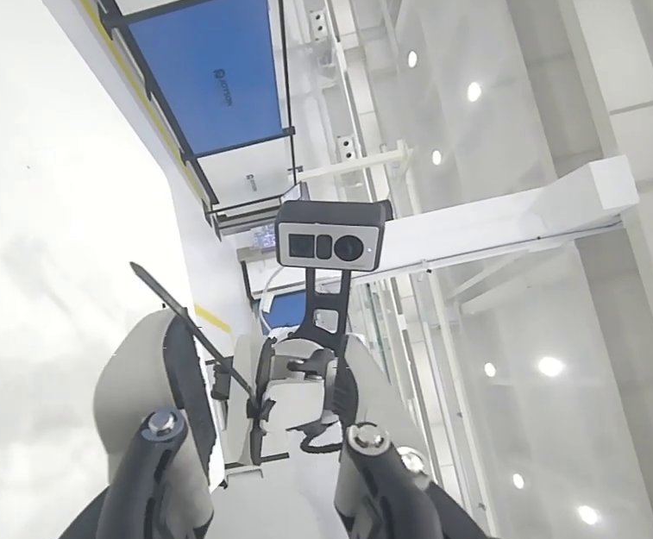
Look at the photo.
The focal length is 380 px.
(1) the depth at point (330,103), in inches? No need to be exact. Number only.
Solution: 181
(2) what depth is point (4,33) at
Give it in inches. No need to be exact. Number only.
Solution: 12
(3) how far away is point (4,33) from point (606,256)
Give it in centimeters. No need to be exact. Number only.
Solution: 377
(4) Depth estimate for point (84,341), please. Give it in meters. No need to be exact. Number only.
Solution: 0.31
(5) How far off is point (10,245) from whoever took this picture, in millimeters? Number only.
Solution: 252
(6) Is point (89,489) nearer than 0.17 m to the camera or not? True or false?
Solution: False
